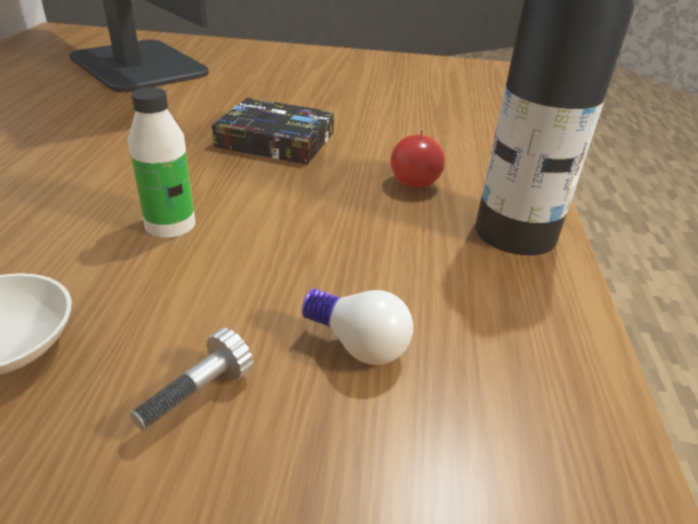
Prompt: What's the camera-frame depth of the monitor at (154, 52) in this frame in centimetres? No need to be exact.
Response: about 101 centimeters

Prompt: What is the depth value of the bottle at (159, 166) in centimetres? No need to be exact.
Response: about 52 centimeters

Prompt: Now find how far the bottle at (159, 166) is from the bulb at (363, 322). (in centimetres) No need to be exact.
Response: about 25 centimeters

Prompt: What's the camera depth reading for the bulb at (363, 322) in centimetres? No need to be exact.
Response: about 41 centimeters

